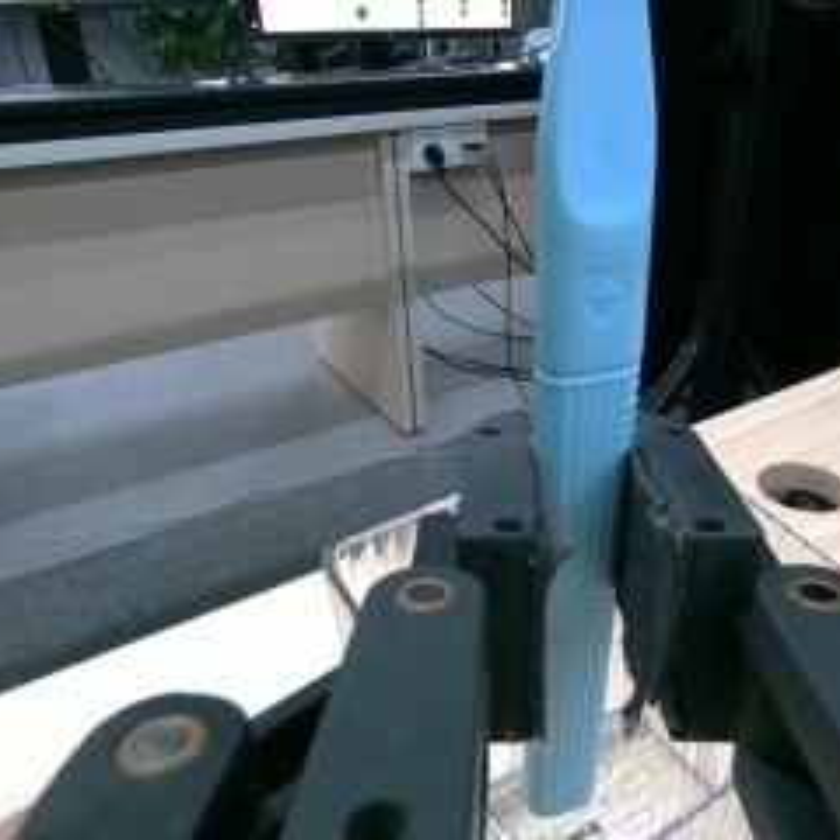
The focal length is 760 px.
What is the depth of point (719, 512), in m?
0.08
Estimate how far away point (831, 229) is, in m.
1.25
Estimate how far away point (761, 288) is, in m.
1.43
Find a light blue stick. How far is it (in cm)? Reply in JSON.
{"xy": [600, 148], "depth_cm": 7.8}
